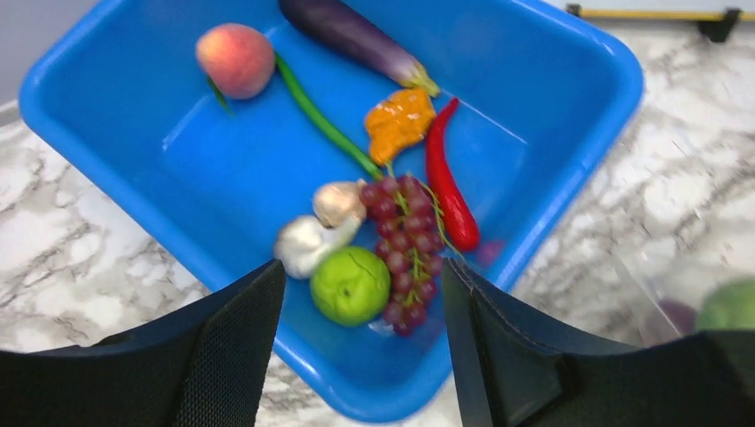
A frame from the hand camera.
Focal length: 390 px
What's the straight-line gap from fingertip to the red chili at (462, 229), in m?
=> That's about 0.203 meters.
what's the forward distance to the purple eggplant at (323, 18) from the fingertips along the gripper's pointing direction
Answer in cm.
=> Roughly 32.7 centimeters.
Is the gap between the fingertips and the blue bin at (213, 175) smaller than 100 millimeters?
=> no
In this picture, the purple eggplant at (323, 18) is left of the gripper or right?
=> Left, judging by the image.
